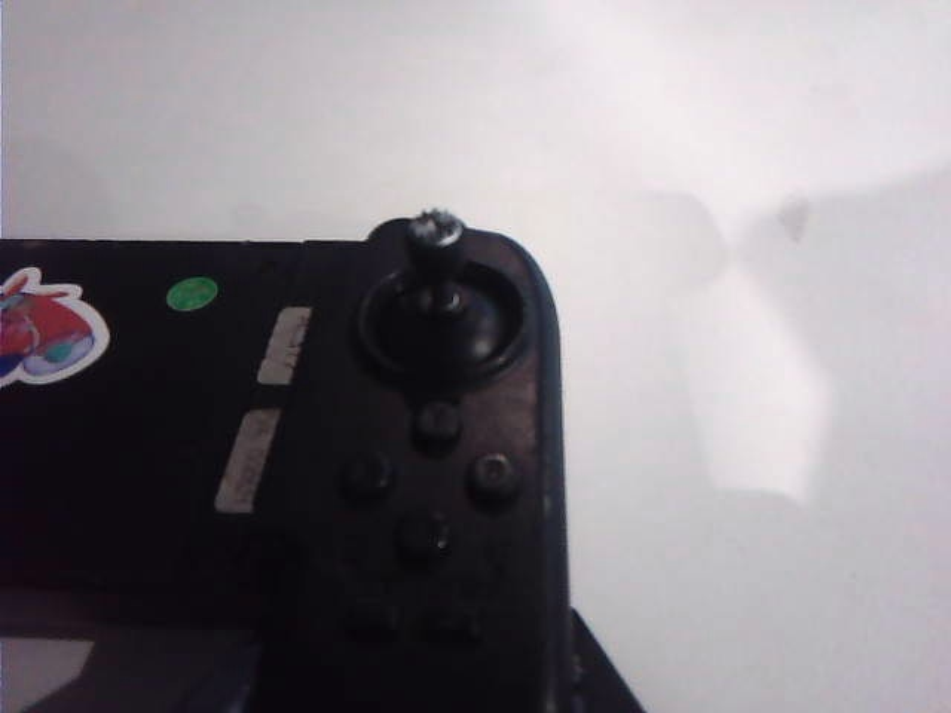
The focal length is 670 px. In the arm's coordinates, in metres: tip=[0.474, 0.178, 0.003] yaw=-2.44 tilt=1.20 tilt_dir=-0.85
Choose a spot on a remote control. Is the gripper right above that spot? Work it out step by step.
Remote control: at (294, 441)
Where the gripper would land: (420, 617)
Offset right in the image ≈ -0.020 m
Offset up in the image ≈ 0.024 m
Image right, in the arm's axes = (cos(yaw), sin(yaw)) = (cos(-2.44), sin(-2.44)) = (-0.764, -0.645)
Image up, in the arm's axes = (-sin(yaw), cos(yaw)) = (0.645, -0.764)
Move = offset right · image right + offset up · image up = -0.020 · (-0.764, -0.645) + 0.024 · (0.645, -0.764) = (0.031, -0.005) m
Target = tip + move = (0.474, 0.178) + (0.031, -0.005) = (0.505, 0.173) m
Distance to move = √(0.031² + (-0.005)²) = 0.031 m
Lined up (within 0.02 m)? 0.031 ≥ 0.02, so no
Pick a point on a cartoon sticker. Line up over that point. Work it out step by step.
Cartoon sticker: at (54, 334)
Where the gripper would land: (420, 617)
Offset right in the image ≈ -0.075 m
Offset up in the image ≈ 0.053 m
Image right, in the arm's axes = (cos(yaw), sin(yaw)) = (cos(-2.44), sin(-2.44)) = (-0.764, -0.645)
Image up, in the arm's axes = (-sin(yaw), cos(yaw)) = (0.645, -0.764)
Move = offset right · image right + offset up · image up = -0.075 · (-0.764, -0.645) + 0.053 · (0.645, -0.764) = (0.091, 0.008) m
Target = tip + move = (0.474, 0.178) + (0.091, 0.008) = (0.565, 0.186) m
Distance to move = √(0.091² + 0.008²) = 0.091 m
Lined up to begin with (within 0.02 m)? 0.091 ≥ 0.02, so no
